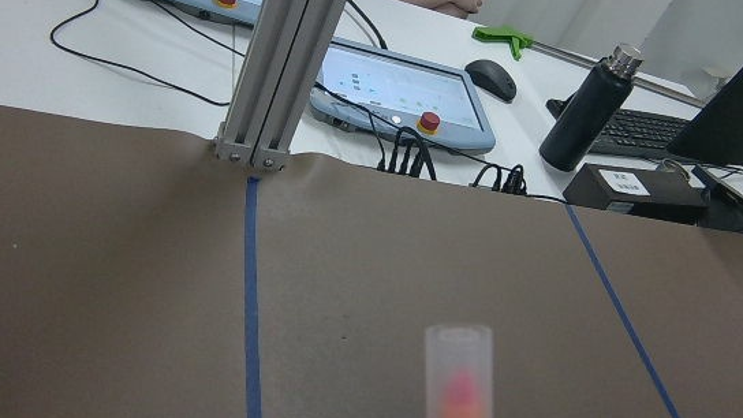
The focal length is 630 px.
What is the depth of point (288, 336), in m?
0.493
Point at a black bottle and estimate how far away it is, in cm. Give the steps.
Pixel: (608, 85)
Opposite edges: (551, 163), (634, 48)
Span in the image = √((634 − 551)² + (163 − 48)²) = 142 px
Actual span ≈ 23.0 cm
Depth = focal length × actual span / span in the image = 630 × 23.0 / 142 = 102.0 cm
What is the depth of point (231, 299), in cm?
49.7
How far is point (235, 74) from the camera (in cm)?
91.4
